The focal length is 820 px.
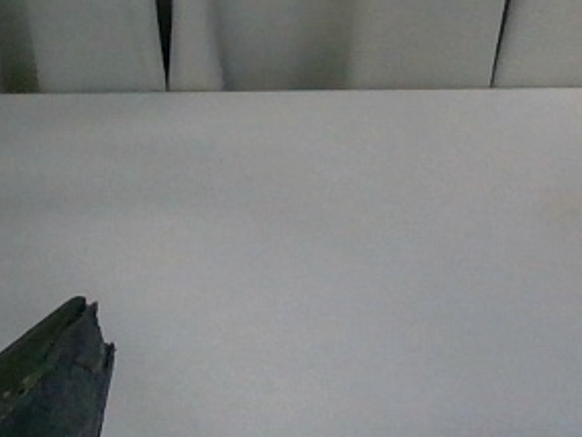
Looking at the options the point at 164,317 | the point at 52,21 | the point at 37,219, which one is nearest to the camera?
the point at 164,317

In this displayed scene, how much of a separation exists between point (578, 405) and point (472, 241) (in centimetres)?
10.8

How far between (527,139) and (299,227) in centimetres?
16.3

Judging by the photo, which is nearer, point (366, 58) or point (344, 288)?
point (344, 288)

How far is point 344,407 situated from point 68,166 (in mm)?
222

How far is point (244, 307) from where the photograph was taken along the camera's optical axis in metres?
0.371

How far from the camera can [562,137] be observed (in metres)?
0.486

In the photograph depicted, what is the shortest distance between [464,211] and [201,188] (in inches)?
5.57

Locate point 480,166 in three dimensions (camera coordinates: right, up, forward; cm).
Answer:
(11.0, 3.0, 46.3)

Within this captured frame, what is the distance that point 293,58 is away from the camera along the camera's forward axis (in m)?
0.524

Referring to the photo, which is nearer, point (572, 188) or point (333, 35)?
point (572, 188)

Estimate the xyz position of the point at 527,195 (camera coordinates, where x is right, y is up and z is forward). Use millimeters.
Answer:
(130, 13, 440)

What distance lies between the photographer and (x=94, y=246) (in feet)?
1.330

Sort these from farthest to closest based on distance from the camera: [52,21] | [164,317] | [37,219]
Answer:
[52,21] > [37,219] > [164,317]

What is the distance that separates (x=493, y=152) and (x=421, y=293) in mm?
134

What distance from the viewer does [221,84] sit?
0.530 metres

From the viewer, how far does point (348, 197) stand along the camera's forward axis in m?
0.439

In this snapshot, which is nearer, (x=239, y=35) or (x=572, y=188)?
(x=572, y=188)

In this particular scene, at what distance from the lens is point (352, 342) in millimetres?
354

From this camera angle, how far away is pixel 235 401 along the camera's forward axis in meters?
0.329

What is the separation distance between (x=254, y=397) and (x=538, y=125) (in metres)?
0.270

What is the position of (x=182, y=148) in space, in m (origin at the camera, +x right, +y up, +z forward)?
(-0.062, 0.041, 0.476)

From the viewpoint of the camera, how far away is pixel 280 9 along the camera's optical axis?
49.9cm
